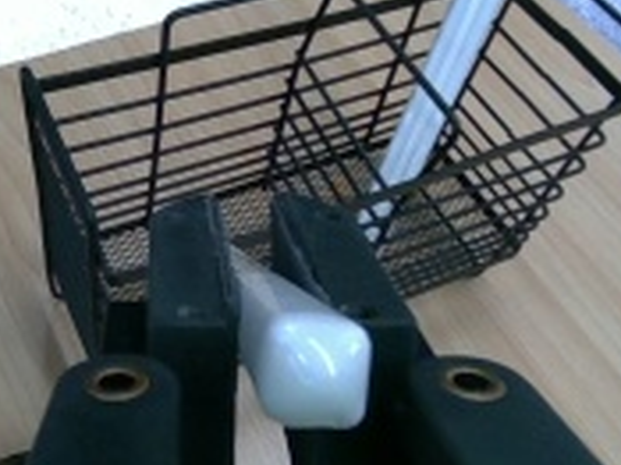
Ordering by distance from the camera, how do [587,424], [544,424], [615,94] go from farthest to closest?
[587,424] → [615,94] → [544,424]

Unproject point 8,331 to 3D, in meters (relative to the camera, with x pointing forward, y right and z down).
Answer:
(0.328, -0.134, 0.045)

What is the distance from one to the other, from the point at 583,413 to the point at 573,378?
0.017 m

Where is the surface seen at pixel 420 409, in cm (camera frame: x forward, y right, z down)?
(7.2, 0.9, 1.6)

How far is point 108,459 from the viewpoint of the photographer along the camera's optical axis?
60 millimetres

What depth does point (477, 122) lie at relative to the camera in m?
0.444

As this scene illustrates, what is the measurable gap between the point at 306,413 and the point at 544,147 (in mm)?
406

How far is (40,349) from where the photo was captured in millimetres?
327

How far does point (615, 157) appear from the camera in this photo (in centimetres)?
46.1

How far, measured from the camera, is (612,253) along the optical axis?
1.374 feet

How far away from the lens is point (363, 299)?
8.4 cm

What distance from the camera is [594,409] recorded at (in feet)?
1.192

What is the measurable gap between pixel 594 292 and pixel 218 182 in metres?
0.190

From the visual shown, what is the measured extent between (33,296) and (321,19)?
17.8cm

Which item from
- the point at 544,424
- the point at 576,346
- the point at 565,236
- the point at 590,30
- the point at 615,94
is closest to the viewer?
the point at 544,424

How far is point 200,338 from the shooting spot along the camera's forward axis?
0.078 metres

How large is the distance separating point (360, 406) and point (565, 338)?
1.068 feet

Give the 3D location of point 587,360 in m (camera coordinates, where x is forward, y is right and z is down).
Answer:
(0.379, 0.123, 0.058)

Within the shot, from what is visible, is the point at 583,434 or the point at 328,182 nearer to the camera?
the point at 583,434

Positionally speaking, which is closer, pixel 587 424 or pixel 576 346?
pixel 587 424

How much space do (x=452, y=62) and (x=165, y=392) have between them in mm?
267

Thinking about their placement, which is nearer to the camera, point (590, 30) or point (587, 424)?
point (587, 424)

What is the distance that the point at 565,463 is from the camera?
0.215 ft
